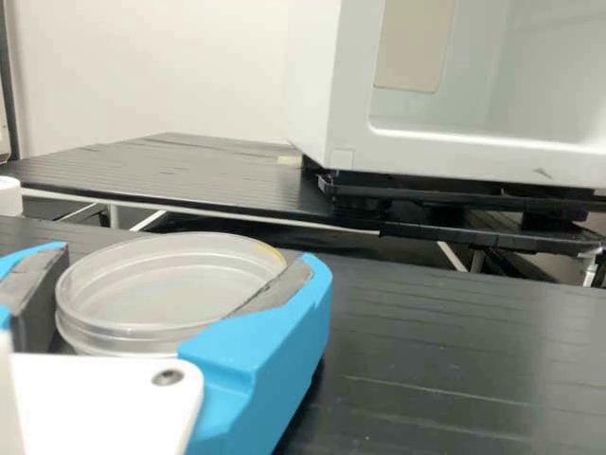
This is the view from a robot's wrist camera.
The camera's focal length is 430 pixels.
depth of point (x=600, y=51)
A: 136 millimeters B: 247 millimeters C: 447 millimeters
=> C
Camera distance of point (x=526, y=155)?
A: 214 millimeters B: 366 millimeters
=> B
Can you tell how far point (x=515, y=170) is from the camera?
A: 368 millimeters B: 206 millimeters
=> A
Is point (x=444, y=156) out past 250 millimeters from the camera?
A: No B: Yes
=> B
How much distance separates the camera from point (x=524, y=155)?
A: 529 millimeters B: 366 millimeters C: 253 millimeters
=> B
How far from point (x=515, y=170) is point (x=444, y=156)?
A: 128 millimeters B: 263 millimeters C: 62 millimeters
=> C
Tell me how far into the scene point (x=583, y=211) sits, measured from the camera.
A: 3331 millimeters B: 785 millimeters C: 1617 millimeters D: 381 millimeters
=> D
